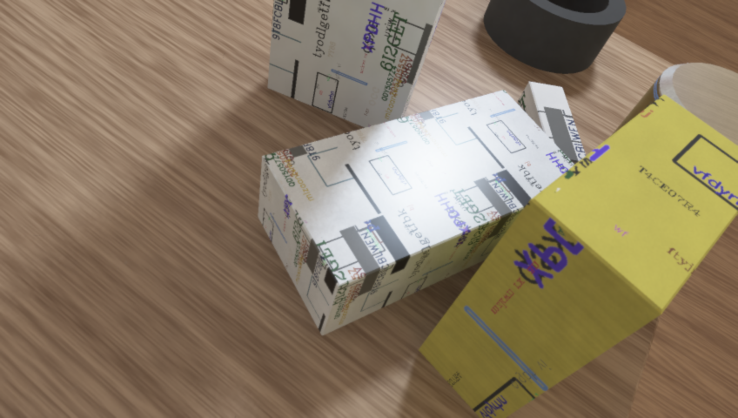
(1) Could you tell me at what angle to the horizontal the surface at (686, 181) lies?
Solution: 0°
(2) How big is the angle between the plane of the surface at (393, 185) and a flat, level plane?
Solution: 0°
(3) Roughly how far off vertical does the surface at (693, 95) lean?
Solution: 90°
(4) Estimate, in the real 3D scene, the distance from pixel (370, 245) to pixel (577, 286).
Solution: 0.09 meters
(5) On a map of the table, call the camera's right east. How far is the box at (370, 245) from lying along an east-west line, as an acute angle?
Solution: 31°
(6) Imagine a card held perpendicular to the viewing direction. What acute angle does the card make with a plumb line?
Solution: 51°
